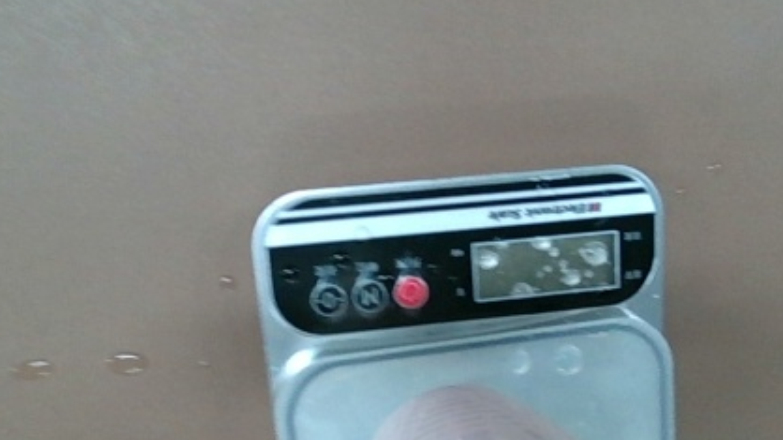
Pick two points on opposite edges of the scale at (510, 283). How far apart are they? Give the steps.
Real span ~ 14.0 cm
Opposite edges: (273, 385), (661, 335)
Span in pixels = sqrt((661 - 273)**2 + (385 - 335)**2) = 391 px
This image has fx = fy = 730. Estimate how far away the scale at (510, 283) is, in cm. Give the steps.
Depth = focal length * real span / span in pixels = 730 * 14.0 / 391 = 26.1 cm
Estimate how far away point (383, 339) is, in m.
0.260
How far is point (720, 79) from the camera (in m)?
0.276
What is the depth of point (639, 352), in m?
0.261
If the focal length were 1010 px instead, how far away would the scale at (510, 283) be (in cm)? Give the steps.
Depth = focal length * real span / span in pixels = 1010 * 14.0 / 391 = 36.2 cm
